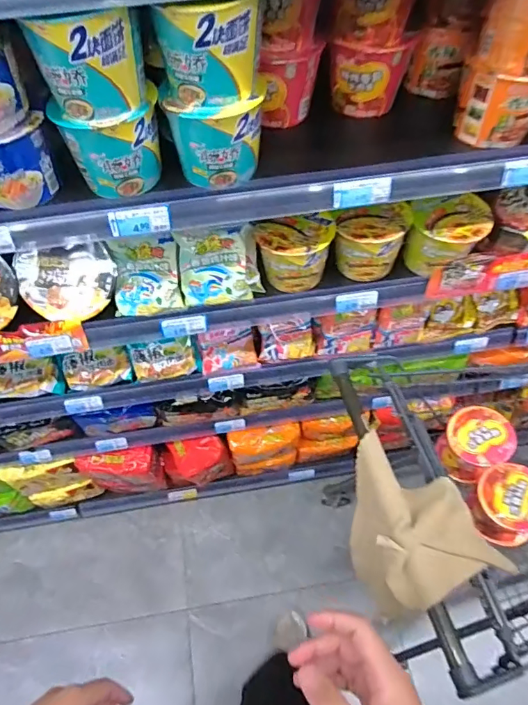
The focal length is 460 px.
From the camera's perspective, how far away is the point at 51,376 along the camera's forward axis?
3.252ft

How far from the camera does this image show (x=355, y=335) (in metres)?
1.035

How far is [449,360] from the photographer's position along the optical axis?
115.0 cm

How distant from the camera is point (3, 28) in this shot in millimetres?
477

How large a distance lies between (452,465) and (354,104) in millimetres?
832

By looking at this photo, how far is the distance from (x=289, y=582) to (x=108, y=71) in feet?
4.624

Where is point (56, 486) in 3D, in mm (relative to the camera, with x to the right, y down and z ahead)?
(-601, 386, 1306)

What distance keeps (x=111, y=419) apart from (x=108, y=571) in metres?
0.628

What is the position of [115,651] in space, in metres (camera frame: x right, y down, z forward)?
(-0.441, 0.880, 1.352)

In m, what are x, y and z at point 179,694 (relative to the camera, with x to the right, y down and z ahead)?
(-0.240, 0.960, 1.296)

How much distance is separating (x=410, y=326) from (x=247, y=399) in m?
0.419

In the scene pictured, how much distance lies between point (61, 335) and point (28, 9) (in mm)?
511

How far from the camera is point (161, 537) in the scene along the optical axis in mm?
1515

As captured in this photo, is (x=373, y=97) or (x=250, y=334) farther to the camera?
(x=250, y=334)

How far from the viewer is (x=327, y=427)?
1349 mm

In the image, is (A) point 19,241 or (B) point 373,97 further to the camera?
(B) point 373,97

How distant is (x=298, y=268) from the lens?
818mm

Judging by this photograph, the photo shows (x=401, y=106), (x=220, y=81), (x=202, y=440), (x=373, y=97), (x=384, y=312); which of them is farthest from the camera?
(x=202, y=440)

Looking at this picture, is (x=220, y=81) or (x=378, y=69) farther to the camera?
(x=378, y=69)

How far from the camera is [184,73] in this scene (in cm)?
52.2

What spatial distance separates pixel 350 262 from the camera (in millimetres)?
856

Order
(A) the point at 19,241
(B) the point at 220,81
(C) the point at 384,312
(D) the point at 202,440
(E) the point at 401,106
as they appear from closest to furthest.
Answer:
(B) the point at 220,81 → (A) the point at 19,241 → (E) the point at 401,106 → (C) the point at 384,312 → (D) the point at 202,440

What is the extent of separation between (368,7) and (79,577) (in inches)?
62.07
